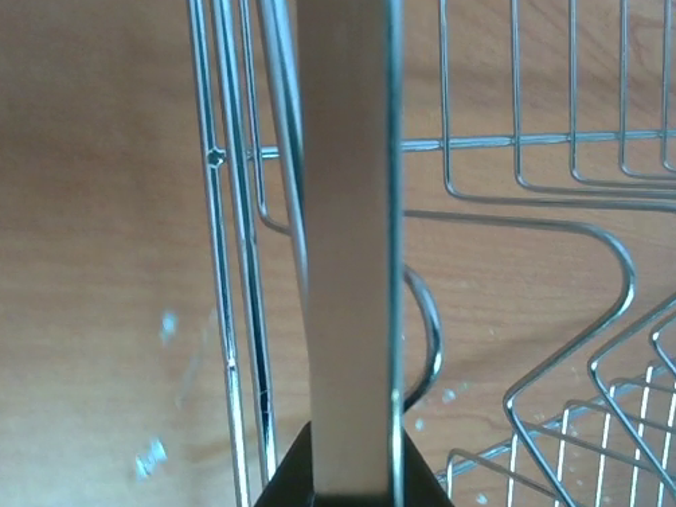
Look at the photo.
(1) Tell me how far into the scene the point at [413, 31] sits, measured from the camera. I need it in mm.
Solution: 173
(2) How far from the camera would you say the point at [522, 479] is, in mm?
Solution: 236
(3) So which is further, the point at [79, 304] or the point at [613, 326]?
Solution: point at [613, 326]
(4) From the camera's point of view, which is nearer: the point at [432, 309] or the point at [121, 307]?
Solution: point at [121, 307]
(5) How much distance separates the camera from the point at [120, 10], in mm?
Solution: 127
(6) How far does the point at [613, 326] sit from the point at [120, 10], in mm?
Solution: 256
